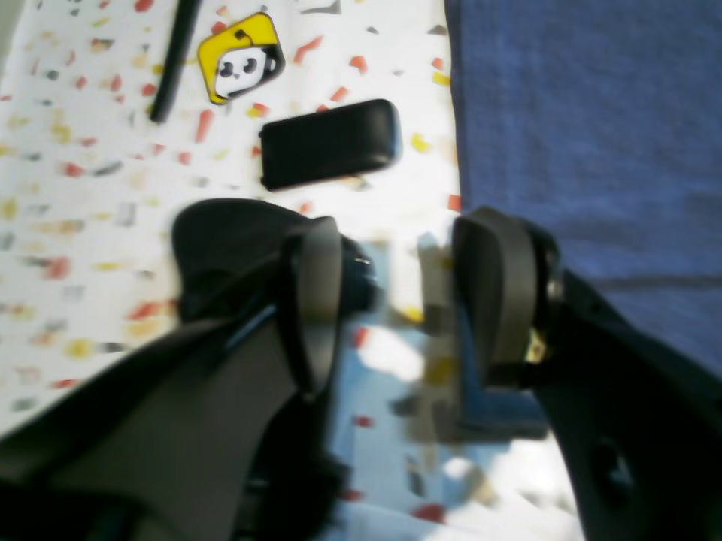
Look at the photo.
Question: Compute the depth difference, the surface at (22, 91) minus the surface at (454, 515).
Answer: 17.1 centimetres.

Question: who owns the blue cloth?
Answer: The photo doesn't show who owns the blue cloth, so I can't tell.

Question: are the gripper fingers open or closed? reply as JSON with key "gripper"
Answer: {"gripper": "open"}

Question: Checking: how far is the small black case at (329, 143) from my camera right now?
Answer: 21.1 centimetres.

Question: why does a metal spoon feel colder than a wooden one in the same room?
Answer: Metal conducts heat away from your hand faster than wood does, so it feels colder at the same temperature.

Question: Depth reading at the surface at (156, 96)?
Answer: 26.7 centimetres.

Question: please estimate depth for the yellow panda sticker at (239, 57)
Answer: 25.2 centimetres.

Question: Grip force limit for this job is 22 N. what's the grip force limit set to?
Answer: 22 N

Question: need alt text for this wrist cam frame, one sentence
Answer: A gripper's dark fingers reach over a speckled surface with a small black case, a yellow cartoon sticker and a blue cloth.

